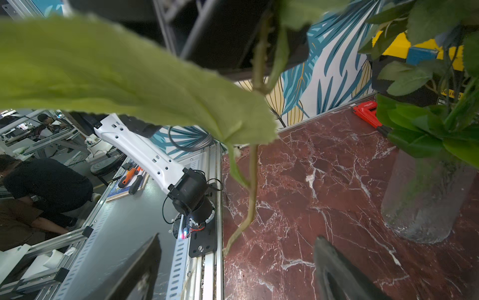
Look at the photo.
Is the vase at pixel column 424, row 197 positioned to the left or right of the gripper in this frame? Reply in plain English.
The vase at pixel column 424, row 197 is positioned to the gripper's right.

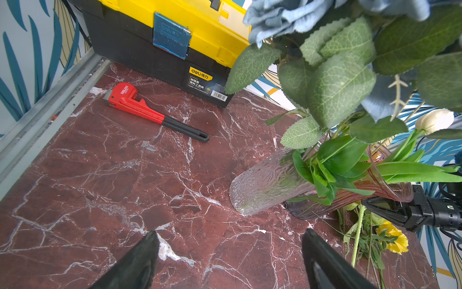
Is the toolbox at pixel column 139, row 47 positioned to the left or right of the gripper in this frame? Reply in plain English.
The toolbox at pixel column 139, row 47 is positioned to the gripper's left.

